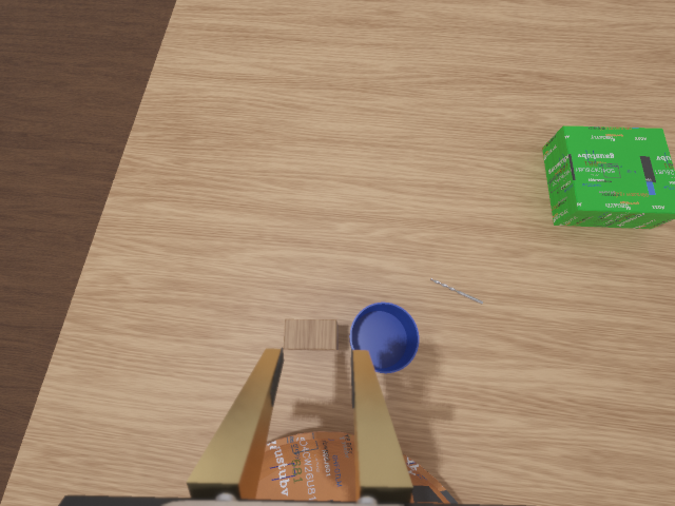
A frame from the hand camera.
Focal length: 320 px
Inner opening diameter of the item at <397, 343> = 2 inches
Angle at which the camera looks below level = 73 degrees
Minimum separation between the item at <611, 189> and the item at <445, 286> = 5 inches
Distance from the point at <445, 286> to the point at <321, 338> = 6 inches
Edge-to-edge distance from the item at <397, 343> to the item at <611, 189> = 8 inches
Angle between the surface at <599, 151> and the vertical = 90 degrees
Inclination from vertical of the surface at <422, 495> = 62 degrees
